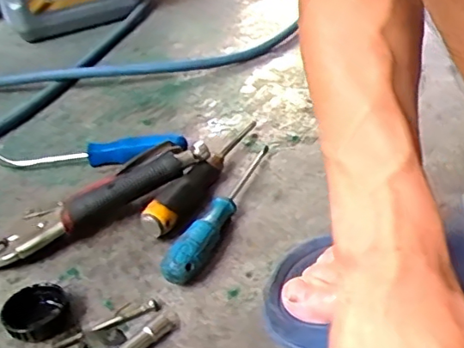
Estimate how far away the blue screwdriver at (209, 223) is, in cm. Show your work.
Opposite edges: (268, 148), (160, 266)
Real size across the line of sight ≈ 14.3 cm
Apparent size = √((268 − 160)² + (266 − 148)²) = 160 px
Focal length ≈ 560 px
Depth = focal length × real size ÷ apparent size = 560 × 14.3 ÷ 160 = 50.0 cm
